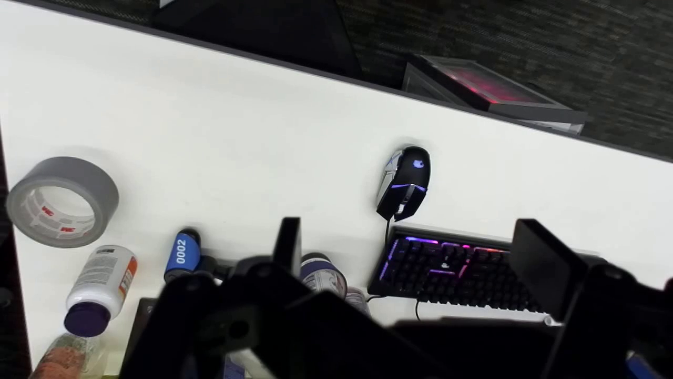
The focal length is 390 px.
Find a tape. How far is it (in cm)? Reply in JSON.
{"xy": [105, 192], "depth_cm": 46.4}
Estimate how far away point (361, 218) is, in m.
0.581
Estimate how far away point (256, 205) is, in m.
0.539
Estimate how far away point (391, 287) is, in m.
0.645
